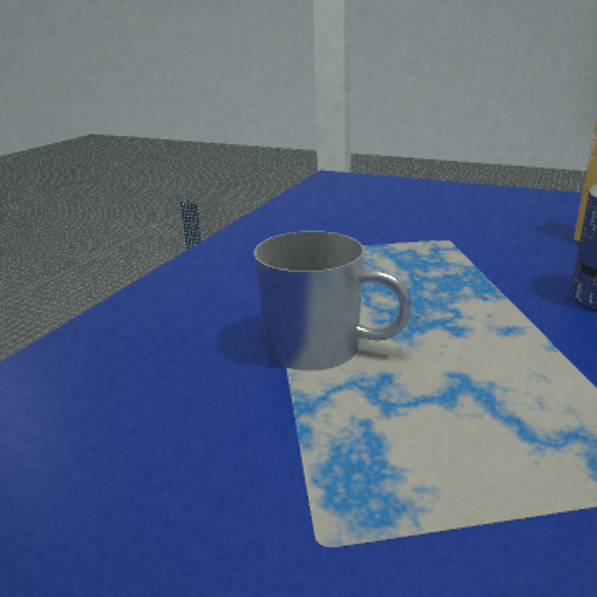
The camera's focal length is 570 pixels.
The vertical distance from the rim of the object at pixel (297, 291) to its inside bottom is 8.4 cm.
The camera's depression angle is 26 degrees.
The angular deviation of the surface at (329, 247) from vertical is 2 degrees.
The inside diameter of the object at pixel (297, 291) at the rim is 8.3 cm.
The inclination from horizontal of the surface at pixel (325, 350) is 87 degrees.
